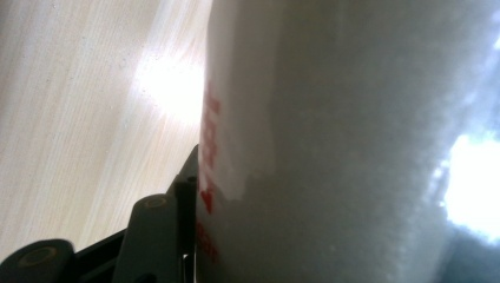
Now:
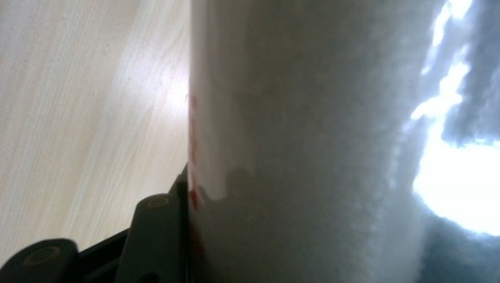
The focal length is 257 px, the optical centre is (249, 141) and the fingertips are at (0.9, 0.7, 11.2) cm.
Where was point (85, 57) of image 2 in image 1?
[102, 73]
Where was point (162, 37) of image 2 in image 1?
[175, 47]
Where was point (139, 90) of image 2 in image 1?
[153, 101]
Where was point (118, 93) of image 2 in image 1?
[133, 105]
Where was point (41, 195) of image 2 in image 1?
[61, 206]
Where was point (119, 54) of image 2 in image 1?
[134, 68]
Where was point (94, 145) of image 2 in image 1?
[110, 156]
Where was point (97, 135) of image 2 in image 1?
[113, 146]
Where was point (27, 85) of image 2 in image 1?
[49, 103]
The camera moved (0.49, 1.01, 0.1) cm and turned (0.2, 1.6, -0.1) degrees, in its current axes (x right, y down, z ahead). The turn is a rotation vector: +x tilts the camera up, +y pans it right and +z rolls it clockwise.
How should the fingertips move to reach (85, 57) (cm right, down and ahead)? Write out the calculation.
In image 1: (102, 73)
Lens distortion: small
With the camera's turn undone = (102, 73) rotated by (-0.2, -1.6, 0.1) degrees = (93, 73)
Disparity in y = 73 - 57 = 16 px
Pixels from centre = 73 - 141 = -68 px
Depth = (focal length · move down - pixels from centre · move ahead) / disparity = (257 · 1.01 - (-68) · 0.1) / 16 = (259.57 - (-6.8)) / 16 = 266.37 / 16 = 16.6 cm
Right of the camera = (x - centre x) · depth / focal length = (85 - 249) · 16.6 / 257 = -10.6 cm
Down from the camera = (y - centre y) · depth / focal length = (57 - 141) · 16.6 / 257 = -5.4 cm
Offset = (right, down, depth) - fingertips = (-10.6, -5.4, 16.6) - (0.9, 0.7, 11.2) = (-11.5, -6.1, 5.4) cm
Would the fingertips close on that exact spot? no
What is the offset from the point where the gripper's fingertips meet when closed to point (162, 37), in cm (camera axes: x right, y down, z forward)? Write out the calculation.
In image 1: (175, 47)
Lens distortion: small, but there's too little parallax to triangulate reliably
Estimated depth ≈ 24.7 cm
Right of the camera ≈ -8.5 cm
Down from the camera ≈ -10.1 cm
Offset = (right, down, depth) - fingertips = (-8.5, -10.1, 24.7) - (0.9, 0.7, 11.2) = (-9.4, -10.8, 13.5) cm
Would the fingertips close on that exact spot? no
